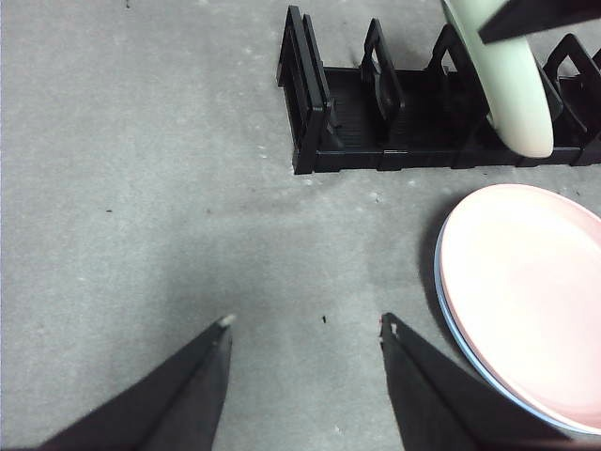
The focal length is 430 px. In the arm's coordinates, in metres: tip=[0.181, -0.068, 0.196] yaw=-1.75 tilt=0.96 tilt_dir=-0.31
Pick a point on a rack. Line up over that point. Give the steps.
Rack: at (377, 123)
Spot straight below the gripper: (259, 428)
Error right in the image ≈ 0.094 m
Error up in the image ≈ 0.262 m
Image right, in the arm's axes = (cos(yaw), sin(yaw)) = (cos(-1.75), sin(-1.75)) = (-0.178, -0.984)
Image up, in the arm's axes = (-sin(yaw), cos(yaw)) = (0.984, -0.178)
Move = error right * image right + error up * image up = 0.094 * (-0.178, -0.984) + 0.262 * (0.984, -0.178) = (0.241, -0.139) m
New position = tip + move = (0.181, -0.068) + (0.241, -0.139) = (0.422, -0.207) m
Length of the move = sqrt(0.241^2 + (-0.139)^2) = 0.278 m
Lined up before the move (within 0.02 m)? 0.278 >= 0.02, so no
